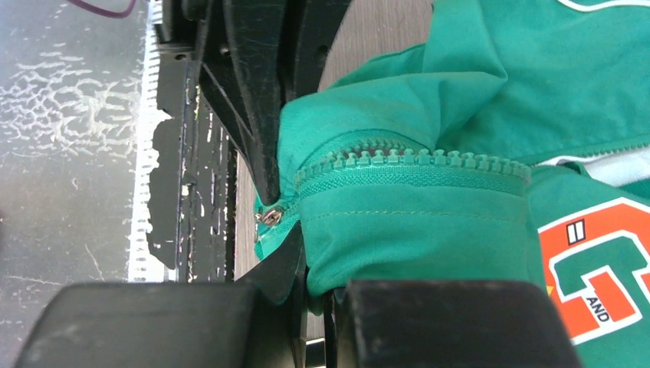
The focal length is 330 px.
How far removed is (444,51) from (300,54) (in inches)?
6.36

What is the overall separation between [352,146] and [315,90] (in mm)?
41

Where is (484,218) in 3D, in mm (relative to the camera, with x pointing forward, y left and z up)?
(88, -43, -8)

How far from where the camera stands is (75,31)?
0.471 meters

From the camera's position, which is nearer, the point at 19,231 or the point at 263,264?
the point at 263,264

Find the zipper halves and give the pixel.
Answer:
(415, 159)

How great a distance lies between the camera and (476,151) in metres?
0.260

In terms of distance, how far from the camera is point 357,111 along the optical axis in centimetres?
14.1

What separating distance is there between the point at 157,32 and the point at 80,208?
0.350 metres

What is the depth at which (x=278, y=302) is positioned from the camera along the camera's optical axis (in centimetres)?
6.3

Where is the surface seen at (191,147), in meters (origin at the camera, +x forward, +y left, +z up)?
(0.387, 0.152, 0.047)

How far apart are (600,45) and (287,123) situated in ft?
0.843

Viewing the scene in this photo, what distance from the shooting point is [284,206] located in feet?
0.570

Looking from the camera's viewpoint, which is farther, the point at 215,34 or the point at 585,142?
the point at 585,142

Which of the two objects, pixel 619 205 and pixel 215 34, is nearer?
pixel 215 34

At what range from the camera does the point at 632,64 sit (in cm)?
23.9

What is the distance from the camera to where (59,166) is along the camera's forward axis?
0.436 meters

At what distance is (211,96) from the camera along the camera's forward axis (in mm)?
183
